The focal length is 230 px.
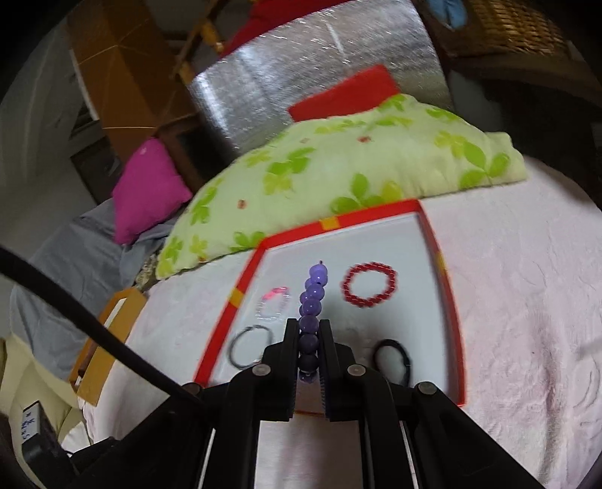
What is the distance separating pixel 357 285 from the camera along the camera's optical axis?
25.8 cm

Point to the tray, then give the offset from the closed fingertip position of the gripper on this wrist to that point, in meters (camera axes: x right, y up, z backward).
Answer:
(245, 285), offset (-0.092, 0.005, -0.211)

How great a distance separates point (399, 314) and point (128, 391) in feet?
1.545

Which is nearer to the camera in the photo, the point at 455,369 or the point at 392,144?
the point at 455,369

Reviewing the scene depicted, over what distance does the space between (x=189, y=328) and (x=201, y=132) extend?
95.6cm

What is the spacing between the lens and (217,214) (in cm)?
45.6

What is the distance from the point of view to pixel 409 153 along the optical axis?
0.300m

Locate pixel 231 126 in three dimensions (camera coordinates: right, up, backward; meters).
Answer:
(-0.331, 0.619, -0.863)

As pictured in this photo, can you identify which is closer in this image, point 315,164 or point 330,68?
point 315,164

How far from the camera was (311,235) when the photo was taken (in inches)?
14.54

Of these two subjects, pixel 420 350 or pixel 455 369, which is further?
pixel 420 350

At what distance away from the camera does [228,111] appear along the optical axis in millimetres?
812

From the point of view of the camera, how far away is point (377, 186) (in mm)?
335

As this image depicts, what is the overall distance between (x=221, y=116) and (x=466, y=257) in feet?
3.461

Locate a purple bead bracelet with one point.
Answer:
(313,296)

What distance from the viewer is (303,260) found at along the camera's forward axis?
0.341 m

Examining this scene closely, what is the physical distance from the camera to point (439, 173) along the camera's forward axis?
29.5 cm

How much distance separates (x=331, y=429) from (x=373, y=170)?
341mm

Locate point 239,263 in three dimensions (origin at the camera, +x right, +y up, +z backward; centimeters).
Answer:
(-12.9, 0.3, -44.1)
